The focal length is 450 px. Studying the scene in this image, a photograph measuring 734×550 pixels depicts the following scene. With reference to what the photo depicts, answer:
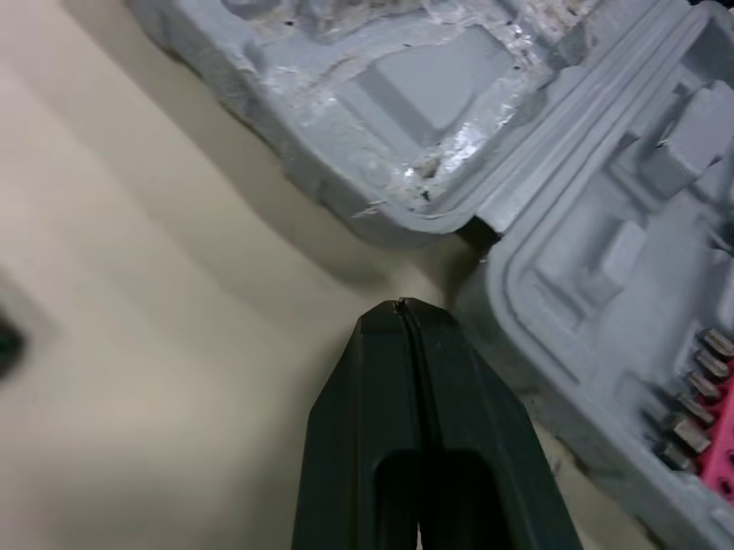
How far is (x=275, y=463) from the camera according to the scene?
89 mm

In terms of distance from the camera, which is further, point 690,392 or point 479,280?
point 690,392

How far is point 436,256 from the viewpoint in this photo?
0.118 m

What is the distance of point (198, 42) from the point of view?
98 millimetres

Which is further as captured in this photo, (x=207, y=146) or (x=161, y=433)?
(x=207, y=146)

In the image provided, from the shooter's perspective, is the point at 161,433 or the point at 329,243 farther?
the point at 329,243

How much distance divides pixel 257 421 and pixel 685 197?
5.93 inches

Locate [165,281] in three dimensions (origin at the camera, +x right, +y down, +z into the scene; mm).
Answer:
(-42, 1, 94)

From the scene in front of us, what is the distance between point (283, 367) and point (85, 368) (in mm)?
37

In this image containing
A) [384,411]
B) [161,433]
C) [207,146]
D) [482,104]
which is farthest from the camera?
[482,104]

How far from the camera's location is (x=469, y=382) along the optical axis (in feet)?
0.221

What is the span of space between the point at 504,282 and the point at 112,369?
8.0 centimetres

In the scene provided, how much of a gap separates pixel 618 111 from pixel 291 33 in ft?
0.330

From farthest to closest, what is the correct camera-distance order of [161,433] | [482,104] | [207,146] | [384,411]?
[482,104] > [207,146] > [161,433] > [384,411]

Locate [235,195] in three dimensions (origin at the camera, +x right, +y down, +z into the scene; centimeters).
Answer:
(-3.1, -2.0, 10.6)

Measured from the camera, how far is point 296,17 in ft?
0.389

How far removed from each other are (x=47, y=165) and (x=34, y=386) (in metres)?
0.047

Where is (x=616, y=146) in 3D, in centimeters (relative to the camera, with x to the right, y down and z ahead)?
(7.4, -3.9, 13.2)

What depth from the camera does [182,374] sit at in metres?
0.089

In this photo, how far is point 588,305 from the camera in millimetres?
118

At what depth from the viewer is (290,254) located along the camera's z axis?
0.347ft

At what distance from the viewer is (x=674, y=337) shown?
126 millimetres

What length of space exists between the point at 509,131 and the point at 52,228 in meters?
0.114
